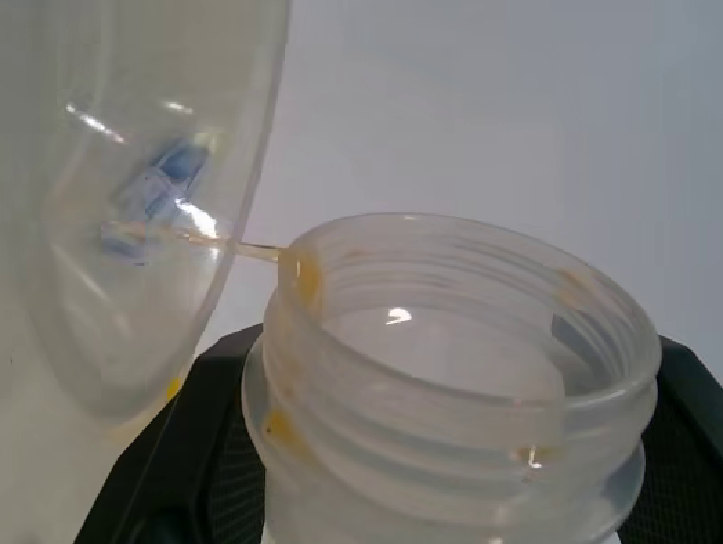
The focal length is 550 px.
Depth estimate for point (196,381), please.
7.3 cm
Does point (248,432) lie beyond 15 cm of the camera? Reply YES or NO.
NO
Guess how far point (161,421) is from the lens.
6.8 cm
What is the distance between the camera and point (702,443)?
6.6 cm
Tell me how far it is between point (230,469) and point (702,443).
5.8 cm
